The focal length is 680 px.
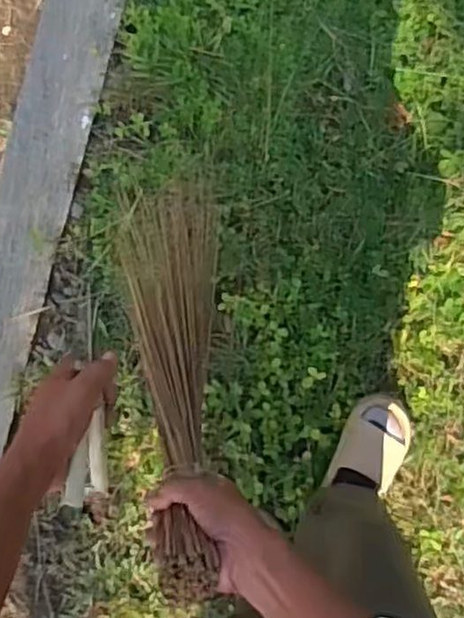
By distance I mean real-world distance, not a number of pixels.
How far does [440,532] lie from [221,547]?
0.755 meters

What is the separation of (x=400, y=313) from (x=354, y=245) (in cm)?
14.1

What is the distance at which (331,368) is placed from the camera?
1.183m

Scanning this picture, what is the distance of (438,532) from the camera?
3.795 feet

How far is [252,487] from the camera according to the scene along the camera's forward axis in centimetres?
118.0

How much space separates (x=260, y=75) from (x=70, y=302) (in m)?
0.527

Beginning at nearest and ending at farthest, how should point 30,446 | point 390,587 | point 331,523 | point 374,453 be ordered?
point 30,446, point 390,587, point 331,523, point 374,453

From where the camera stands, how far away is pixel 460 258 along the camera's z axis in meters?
1.136

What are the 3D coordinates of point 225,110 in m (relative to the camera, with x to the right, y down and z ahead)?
(-0.011, -0.352, 1.197)

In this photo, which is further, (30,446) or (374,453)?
(374,453)

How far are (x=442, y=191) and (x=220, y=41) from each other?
18.52 inches

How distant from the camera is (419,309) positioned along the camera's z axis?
3.793ft

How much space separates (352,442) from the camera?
3.657ft

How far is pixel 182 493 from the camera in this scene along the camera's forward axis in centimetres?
55.9

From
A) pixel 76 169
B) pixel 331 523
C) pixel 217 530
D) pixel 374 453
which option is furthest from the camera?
pixel 76 169

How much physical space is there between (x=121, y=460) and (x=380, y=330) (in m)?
0.514

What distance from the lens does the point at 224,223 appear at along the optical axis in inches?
47.00

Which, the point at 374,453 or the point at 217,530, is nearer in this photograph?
the point at 217,530

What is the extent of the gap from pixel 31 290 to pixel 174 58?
0.487 m

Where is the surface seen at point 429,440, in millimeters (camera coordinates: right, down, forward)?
(339, 226, 1164)

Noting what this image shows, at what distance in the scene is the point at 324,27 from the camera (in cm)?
118.1

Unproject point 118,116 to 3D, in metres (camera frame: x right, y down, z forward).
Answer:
(-0.202, -0.345, 1.218)

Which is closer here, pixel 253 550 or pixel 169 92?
pixel 253 550
